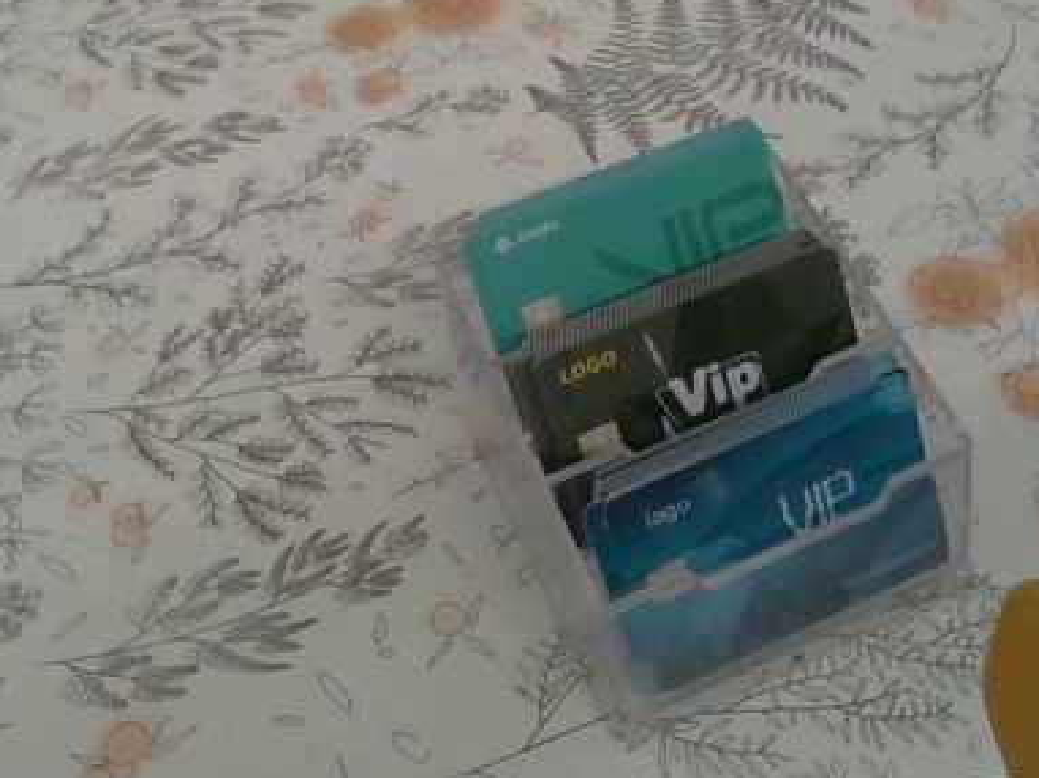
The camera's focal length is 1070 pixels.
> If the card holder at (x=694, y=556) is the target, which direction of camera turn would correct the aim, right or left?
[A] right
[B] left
A
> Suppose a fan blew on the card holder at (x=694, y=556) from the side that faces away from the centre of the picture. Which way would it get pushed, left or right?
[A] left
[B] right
A
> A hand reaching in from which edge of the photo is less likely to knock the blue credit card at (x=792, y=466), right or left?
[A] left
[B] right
A
